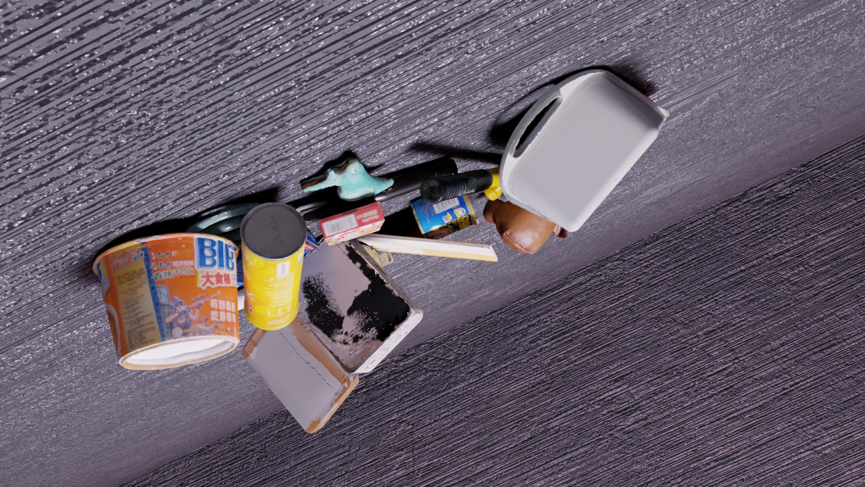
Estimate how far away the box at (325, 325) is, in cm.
90.6
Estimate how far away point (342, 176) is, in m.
0.689
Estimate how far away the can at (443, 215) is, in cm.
94.4
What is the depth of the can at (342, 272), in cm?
100.1
